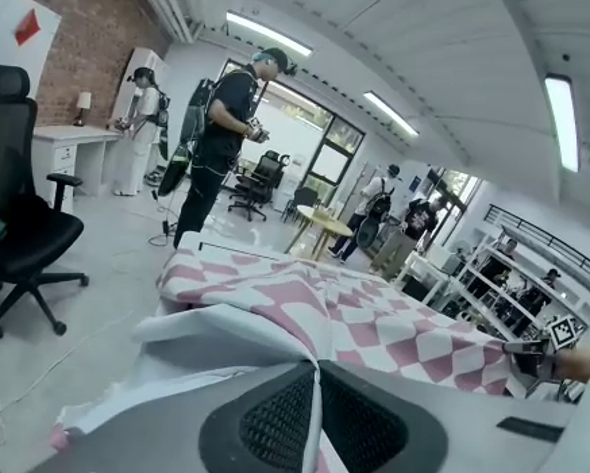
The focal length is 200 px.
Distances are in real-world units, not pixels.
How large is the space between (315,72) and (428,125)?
8.888 ft

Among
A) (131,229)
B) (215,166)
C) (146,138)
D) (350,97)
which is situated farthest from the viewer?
(350,97)

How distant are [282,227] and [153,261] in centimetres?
267.4

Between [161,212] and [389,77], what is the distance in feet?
12.836

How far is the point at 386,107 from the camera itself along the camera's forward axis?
10.418 feet

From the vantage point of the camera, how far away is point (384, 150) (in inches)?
221.37

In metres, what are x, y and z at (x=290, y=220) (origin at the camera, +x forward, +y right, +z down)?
(4.856, -0.097, -0.369)

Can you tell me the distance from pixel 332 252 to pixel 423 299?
1847 millimetres

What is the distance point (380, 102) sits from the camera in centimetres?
312.1

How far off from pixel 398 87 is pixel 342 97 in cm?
222.8

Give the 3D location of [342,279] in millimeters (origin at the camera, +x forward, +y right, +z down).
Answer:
(743, 177, 159)

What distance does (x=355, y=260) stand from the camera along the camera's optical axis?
4241 millimetres

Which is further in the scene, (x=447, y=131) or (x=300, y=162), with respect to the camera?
(x=300, y=162)

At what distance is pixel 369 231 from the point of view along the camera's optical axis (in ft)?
11.422

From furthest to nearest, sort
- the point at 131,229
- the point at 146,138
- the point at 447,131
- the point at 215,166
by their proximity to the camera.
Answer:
1. the point at 447,131
2. the point at 146,138
3. the point at 131,229
4. the point at 215,166

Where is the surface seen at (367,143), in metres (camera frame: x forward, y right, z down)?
(5.489, 2.025, -2.692)

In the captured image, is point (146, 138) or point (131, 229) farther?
point (146, 138)

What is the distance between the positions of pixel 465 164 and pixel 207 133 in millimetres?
5166

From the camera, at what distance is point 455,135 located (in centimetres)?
329.6

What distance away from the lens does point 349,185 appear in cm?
595.6

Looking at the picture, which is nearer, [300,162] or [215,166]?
[215,166]

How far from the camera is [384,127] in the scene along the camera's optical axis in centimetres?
525.2

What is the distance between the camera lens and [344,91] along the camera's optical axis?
4.359 metres
